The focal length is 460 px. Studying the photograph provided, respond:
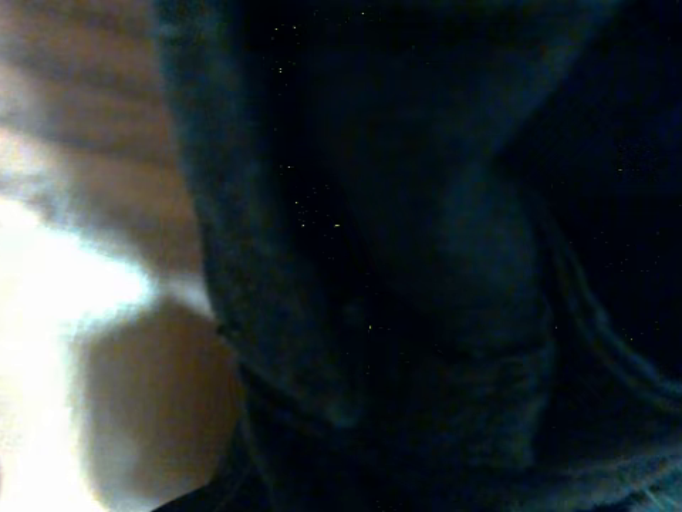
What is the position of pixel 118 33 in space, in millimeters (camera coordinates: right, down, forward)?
(-34, -34, 71)

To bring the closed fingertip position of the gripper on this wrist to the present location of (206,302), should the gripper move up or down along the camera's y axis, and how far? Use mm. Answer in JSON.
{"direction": "up", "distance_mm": 24}

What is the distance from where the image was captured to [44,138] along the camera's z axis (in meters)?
0.077

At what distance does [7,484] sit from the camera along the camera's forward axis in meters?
0.119

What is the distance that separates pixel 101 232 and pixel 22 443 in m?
0.065

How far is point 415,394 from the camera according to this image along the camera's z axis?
10.4 cm

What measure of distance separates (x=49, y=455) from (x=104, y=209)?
0.073 m

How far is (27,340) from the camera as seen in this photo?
0.319 ft

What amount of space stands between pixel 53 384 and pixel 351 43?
3.84 inches

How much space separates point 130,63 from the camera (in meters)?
0.074

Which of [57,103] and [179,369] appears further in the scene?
[179,369]

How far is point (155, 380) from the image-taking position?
11.0 centimetres

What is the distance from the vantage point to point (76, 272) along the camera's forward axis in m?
0.091

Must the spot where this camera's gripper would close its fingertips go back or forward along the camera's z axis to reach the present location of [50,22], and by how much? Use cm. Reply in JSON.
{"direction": "back", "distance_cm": 2.6}

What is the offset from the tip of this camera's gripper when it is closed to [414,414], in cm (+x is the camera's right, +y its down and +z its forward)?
(1.7, 0.2, 0.9)

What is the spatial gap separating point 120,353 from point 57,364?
0.013m

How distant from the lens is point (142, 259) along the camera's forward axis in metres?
0.092

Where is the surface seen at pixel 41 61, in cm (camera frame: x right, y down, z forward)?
(-4.6, -3.0, 7.1)

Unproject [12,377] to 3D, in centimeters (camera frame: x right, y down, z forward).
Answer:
(-7.3, 2.7, 10.1)

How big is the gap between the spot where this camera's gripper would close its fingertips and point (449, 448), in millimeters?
30

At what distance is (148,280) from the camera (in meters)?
0.095

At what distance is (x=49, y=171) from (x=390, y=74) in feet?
0.202

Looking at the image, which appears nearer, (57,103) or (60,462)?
(57,103)

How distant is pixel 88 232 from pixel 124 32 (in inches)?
1.46
